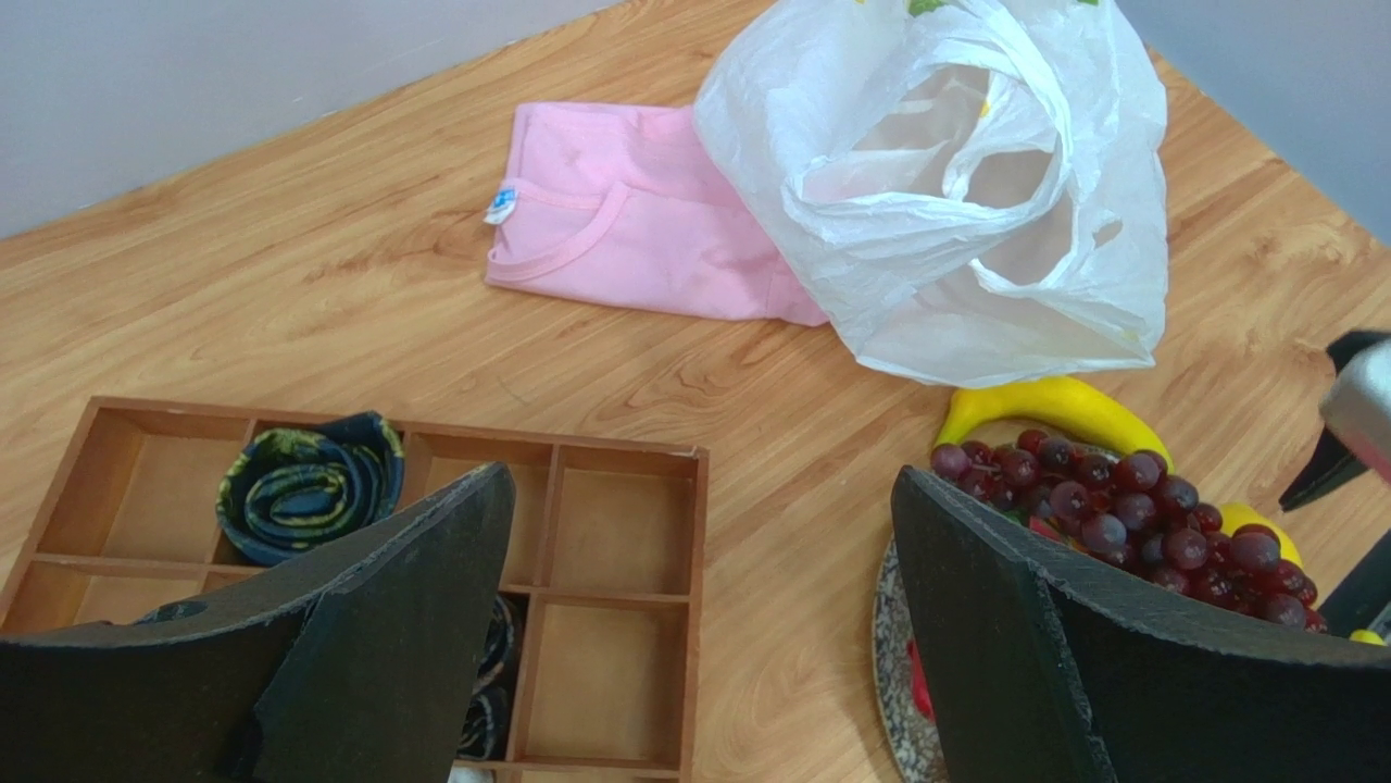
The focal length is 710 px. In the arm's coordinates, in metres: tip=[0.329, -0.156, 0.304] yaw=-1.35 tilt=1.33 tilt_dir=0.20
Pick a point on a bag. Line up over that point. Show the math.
Bag: at (862, 117)
Where the gripper would land: (661, 651)
Gap right in the image ≈ 0.085 m
Gap up in the image ≈ 0.233 m
Image right, in the arm's axes = (cos(yaw), sin(yaw)) = (cos(-1.35), sin(-1.35)) = (0.219, -0.976)
Image up, in the arm's axes = (-sin(yaw), cos(yaw)) = (0.976, 0.219)
Move = gap right × image right + gap up × image up = 0.085 × (0.219, -0.976) + 0.233 × (0.976, 0.219) = (0.246, -0.032) m
New position = tip + move = (0.329, -0.156) + (0.246, -0.032) = (0.575, -0.188) m
Length of the move = √(0.246² + (-0.032)²) = 0.248 m
Lined up already (within 0.02 m)? 0.248 ≥ 0.02, so no
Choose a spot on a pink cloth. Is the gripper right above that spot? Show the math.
Pink cloth: at (630, 232)
Where the gripper would land: (661, 651)
Gap right in the image ≈ -0.034 m
Gap up in the image ≈ 0.278 m
Image right, in the arm's axes = (cos(yaw), sin(yaw)) = (cos(-1.35), sin(-1.35)) = (0.219, -0.976)
Image up, in the arm's axes = (-sin(yaw), cos(yaw)) = (0.976, 0.219)
Move = gap right × image right + gap up × image up = -0.034 × (0.219, -0.976) + 0.278 × (0.976, 0.219) = (0.264, 0.094) m
New position = tip + move = (0.329, -0.156) + (0.264, 0.094) = (0.593, -0.062) m
Length of the move = √(0.264² + 0.094²) = 0.280 m
Lined up (within 0.02 m)? 0.280 ≥ 0.02, so no
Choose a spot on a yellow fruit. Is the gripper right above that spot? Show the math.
Yellow fruit: at (1065, 404)
Where the gripper would land: (661, 651)
Gap right in the image ≈ 0.262 m
Gap up in the image ≈ 0.157 m
Image right, in the arm's axes = (cos(yaw), sin(yaw)) = (cos(-1.35), sin(-1.35)) = (0.219, -0.976)
Image up, in the arm's axes = (-sin(yaw), cos(yaw)) = (0.976, 0.219)
Move = gap right × image right + gap up × image up = 0.262 × (0.219, -0.976) + 0.157 × (0.976, 0.219) = (0.211, -0.221) m
New position = tip + move = (0.329, -0.156) + (0.211, -0.221) = (0.540, -0.377) m
Length of the move = √(0.211² + (-0.221)²) = 0.306 m
Lined up (within 0.02 m)? 0.306 ≥ 0.02, so no
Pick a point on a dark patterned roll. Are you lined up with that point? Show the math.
Dark patterned roll: at (311, 482)
Where the gripper would land: (661, 651)
Gap right in the image ≈ -0.196 m
Gap up in the image ≈ 0.076 m
Image right, in the arm's axes = (cos(yaw), sin(yaw)) = (cos(-1.35), sin(-1.35)) = (0.219, -0.976)
Image up, in the arm's axes = (-sin(yaw), cos(yaw)) = (0.976, 0.219)
Move = gap right × image right + gap up × image up = -0.196 × (0.219, -0.976) + 0.076 × (0.976, 0.219) = (0.031, 0.208) m
New position = tip + move = (0.329, -0.156) + (0.031, 0.208) = (0.360, 0.052) m
Length of the move = √(0.031² + 0.208²) = 0.210 m
Lined up (within 0.02 m)? 0.210 ≥ 0.02, so no
